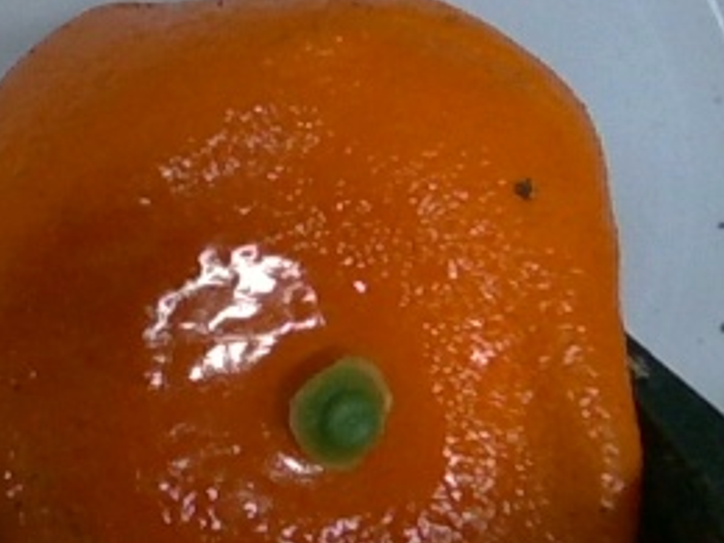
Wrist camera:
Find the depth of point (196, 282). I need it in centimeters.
8 centimeters
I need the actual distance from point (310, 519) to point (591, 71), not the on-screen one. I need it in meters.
0.10 meters
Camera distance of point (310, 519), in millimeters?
80 millimeters
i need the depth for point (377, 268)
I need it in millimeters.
81 millimeters
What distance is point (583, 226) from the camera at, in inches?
3 inches
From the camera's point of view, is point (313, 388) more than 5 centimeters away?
yes
